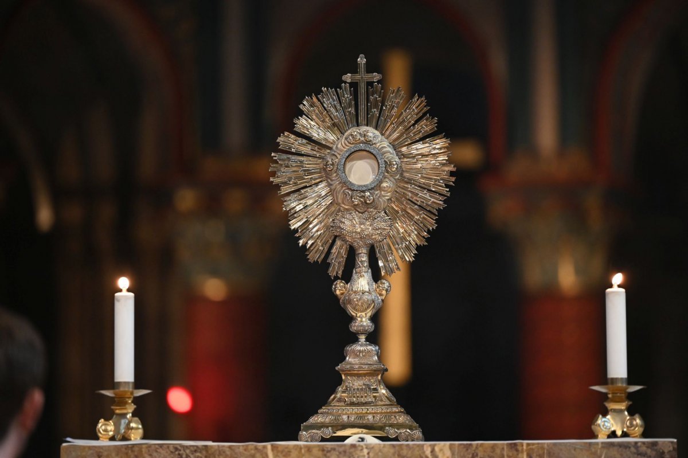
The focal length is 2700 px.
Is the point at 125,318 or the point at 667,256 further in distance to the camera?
the point at 667,256

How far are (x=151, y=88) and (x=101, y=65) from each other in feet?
2.21

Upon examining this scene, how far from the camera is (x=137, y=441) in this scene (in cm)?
612

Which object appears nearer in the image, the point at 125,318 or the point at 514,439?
the point at 125,318

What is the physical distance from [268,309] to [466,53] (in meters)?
2.72

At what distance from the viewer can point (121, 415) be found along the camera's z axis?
6.31 m

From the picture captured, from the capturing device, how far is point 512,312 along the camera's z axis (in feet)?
57.8

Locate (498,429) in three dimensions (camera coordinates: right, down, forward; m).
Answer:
(0.95, 1.23, 16.53)

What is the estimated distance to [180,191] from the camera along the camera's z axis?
1455 cm

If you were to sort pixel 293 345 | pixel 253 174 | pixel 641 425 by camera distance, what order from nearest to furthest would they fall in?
pixel 641 425
pixel 253 174
pixel 293 345

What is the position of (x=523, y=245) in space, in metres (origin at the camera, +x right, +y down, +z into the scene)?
(0.97, 0.09, 14.48)

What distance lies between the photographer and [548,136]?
47.3ft

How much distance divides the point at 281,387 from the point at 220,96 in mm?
2895

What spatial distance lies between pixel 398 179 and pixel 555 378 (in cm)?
776

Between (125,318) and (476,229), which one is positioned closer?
(125,318)

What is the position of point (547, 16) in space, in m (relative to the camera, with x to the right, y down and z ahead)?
(1.11, -1.16, 14.71)

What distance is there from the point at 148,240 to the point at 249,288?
5.34 feet

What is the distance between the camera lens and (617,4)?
48.4ft

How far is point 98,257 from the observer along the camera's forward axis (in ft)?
53.1

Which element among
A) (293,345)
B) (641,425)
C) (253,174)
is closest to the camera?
(641,425)

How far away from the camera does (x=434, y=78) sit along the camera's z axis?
18156 mm

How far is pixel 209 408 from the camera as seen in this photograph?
560 inches

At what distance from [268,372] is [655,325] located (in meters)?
2.61
